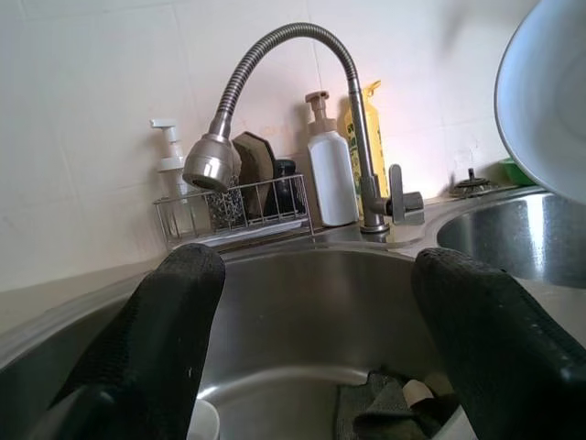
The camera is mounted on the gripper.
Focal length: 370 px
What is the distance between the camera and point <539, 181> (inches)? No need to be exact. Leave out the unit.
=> 9
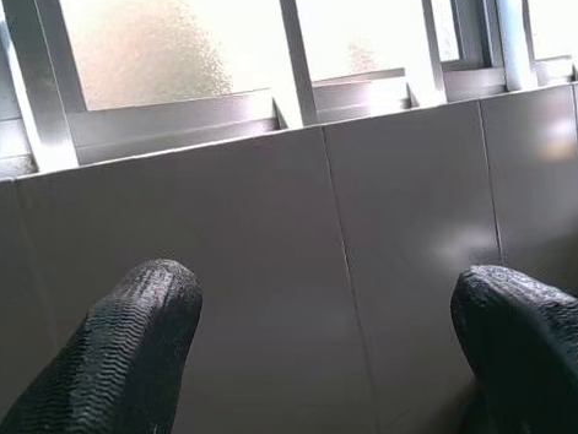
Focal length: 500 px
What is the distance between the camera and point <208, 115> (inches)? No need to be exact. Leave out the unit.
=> 16
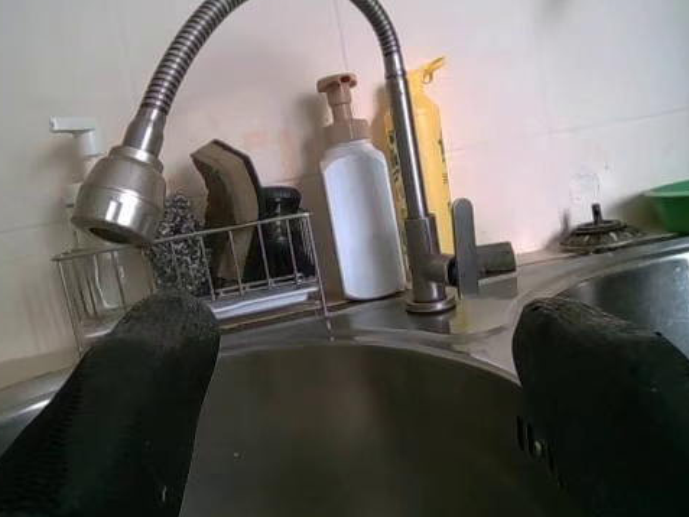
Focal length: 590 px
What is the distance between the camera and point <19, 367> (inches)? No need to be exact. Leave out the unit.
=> 19
